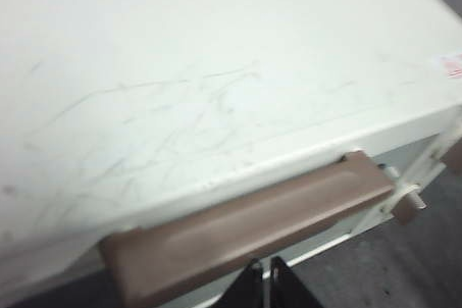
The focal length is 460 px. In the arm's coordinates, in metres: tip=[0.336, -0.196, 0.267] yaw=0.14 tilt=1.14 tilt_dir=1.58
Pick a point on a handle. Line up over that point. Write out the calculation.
Handle: pixel (249, 227)
Spot straight below the gripper: (242, 307)
Gap right in the picture ≈ 0.004 m
Gap up in the picture ≈ 0.040 m
Picture right, in the arm's axes = (cos(yaw), sin(yaw)) = (cos(0.14), sin(0.14)) = (0.990, 0.140)
Picture up, in the arm's axes = (-sin(yaw), cos(yaw)) = (-0.140, 0.990)
Move = gap right * picture right + gap up * picture up = 0.004 * (0.990, 0.140) + 0.040 * (-0.140, 0.990) = (-0.002, 0.040) m
Target = tip + move = (0.336, -0.196) + (-0.002, 0.040) = (0.334, -0.156) m
Distance to move = sqrt((-0.002)^2 + 0.040^2) = 0.040 m
Lined up to begin with (within 0.02 m)? 0.040 >= 0.02, so no
